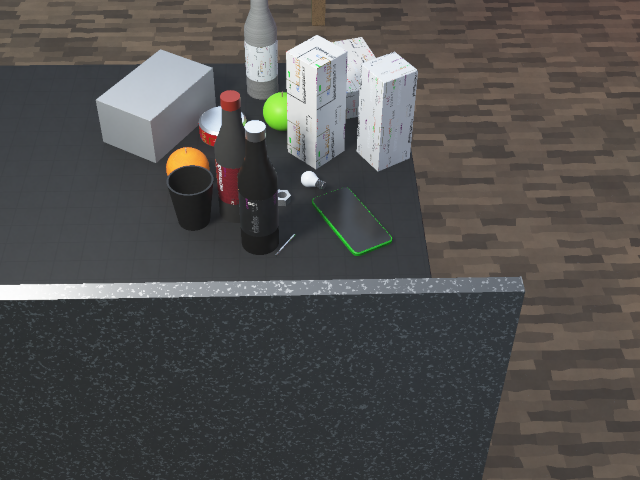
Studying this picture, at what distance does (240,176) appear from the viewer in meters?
1.44

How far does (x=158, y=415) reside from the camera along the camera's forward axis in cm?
106.2

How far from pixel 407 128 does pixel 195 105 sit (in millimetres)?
385

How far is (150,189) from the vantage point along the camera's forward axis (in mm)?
1639

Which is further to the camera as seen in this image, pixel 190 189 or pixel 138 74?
pixel 138 74

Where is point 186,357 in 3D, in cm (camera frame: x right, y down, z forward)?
(-13.7, 12.1, 99.4)

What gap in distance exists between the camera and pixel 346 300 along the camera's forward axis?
37.07 inches

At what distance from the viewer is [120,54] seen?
10.919ft

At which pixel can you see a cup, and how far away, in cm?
[191,205], 151.8 cm

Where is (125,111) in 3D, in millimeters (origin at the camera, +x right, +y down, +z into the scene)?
(-331, -218, 1643)

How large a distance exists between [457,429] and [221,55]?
8.002 feet

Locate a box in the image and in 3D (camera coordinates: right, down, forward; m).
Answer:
[386, 110], at (0.110, -0.213, 1.593)

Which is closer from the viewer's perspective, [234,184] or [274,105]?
[234,184]

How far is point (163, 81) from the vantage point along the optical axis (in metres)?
1.71

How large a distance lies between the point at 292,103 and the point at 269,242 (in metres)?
0.26

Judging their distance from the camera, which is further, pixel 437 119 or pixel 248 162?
pixel 437 119

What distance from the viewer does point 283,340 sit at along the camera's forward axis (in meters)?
0.98

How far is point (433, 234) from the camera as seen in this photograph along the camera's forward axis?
8.852ft

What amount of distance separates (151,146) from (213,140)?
11.2 cm
